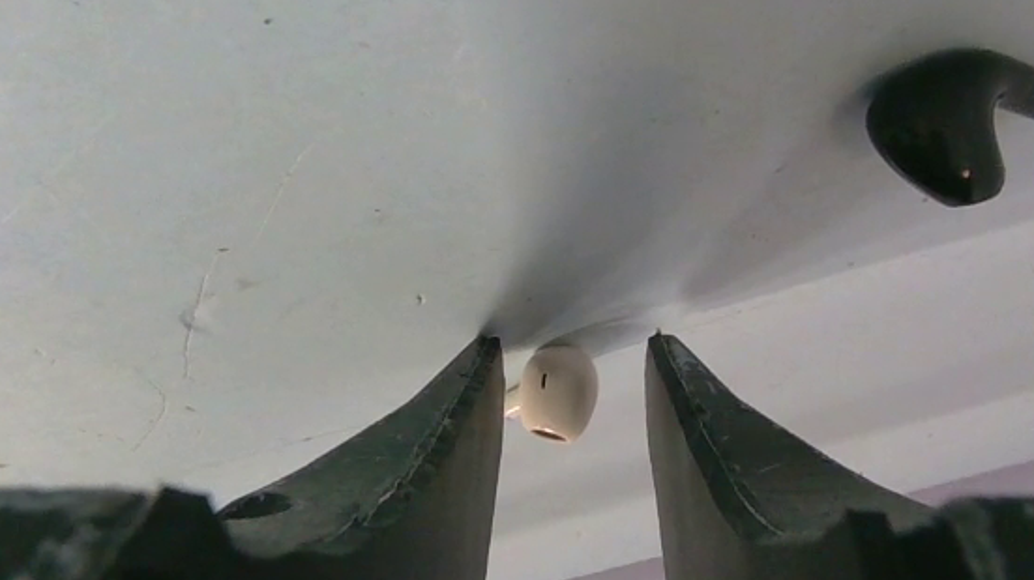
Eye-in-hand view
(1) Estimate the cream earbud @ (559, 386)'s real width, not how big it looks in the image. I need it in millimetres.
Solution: 15
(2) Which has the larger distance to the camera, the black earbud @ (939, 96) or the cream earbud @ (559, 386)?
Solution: cream earbud
